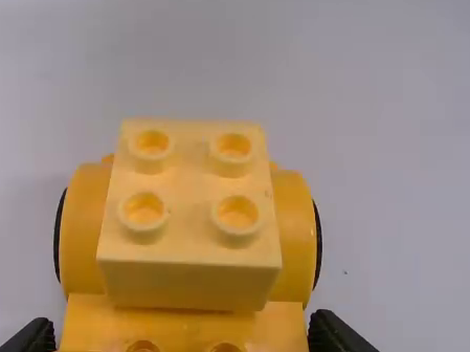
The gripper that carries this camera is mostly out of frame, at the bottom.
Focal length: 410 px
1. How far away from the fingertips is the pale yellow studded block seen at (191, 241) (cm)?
3 centimeters
